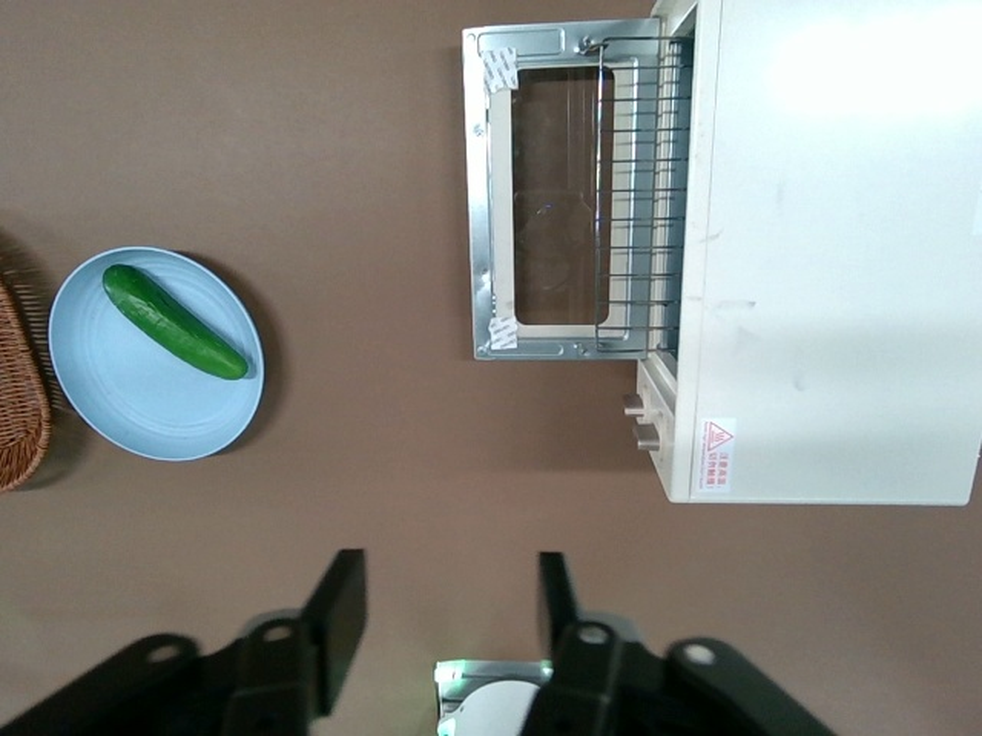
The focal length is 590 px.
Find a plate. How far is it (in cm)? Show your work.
Location: (138, 394)
Endpoints: (75, 272), (237, 434)
Span in the image = sqrt((237 - 75)^2 + (434 - 272)^2) = 229 px
Actual span: about 22.3 cm
Distance = focal length * actual span / span in the image = 590 * 22.3 / 229 = 57.5 cm
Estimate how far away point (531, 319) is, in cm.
59.5
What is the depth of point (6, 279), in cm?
60.3
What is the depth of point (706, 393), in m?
0.388
